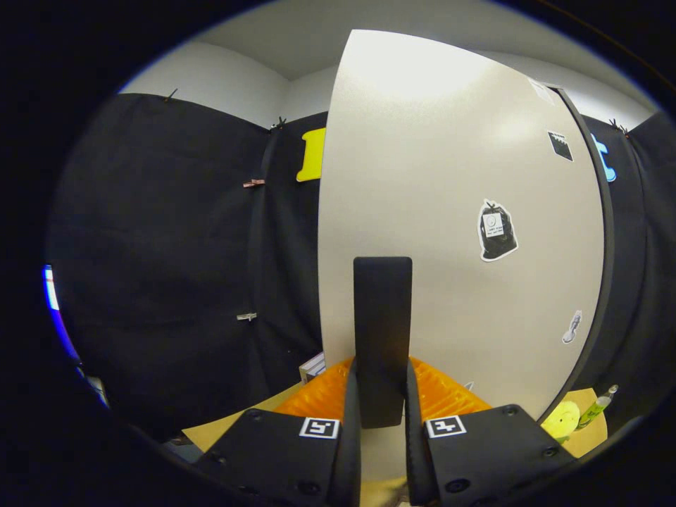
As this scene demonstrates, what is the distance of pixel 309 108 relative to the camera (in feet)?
3.149

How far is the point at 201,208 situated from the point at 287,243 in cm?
39.6

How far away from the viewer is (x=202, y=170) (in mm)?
741

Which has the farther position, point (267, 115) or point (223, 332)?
point (267, 115)

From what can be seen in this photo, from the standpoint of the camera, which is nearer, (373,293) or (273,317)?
(373,293)

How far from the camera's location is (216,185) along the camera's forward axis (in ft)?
2.650

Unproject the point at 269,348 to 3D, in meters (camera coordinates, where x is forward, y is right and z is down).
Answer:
(0.922, -0.326, 0.471)

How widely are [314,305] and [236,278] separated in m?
0.348

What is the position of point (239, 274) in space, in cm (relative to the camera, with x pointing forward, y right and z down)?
(90.2, -41.5, 9.6)

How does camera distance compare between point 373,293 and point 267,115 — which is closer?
point 373,293

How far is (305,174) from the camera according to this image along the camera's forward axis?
0.903 metres

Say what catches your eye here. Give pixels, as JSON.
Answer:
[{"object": "cabinet door", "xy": [434, 211]}]

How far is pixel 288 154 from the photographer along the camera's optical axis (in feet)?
3.106

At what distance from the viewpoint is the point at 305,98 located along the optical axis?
985 millimetres

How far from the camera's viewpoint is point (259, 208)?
0.960m

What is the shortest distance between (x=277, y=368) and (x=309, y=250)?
624mm

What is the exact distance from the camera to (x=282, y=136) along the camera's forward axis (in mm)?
982

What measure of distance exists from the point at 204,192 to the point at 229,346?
2.272 feet
